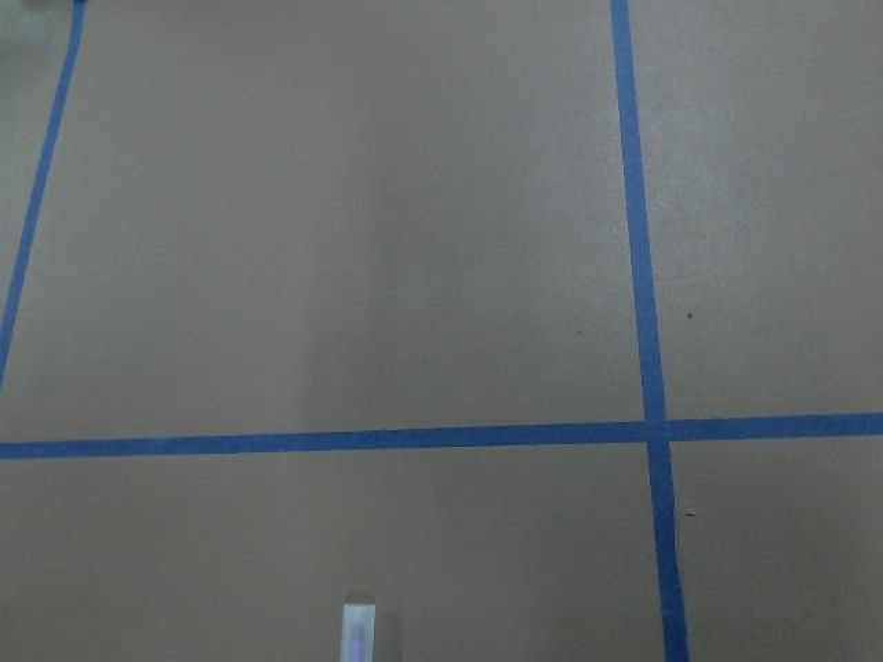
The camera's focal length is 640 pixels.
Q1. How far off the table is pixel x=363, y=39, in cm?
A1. 0.0

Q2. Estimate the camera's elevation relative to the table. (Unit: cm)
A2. 32.1

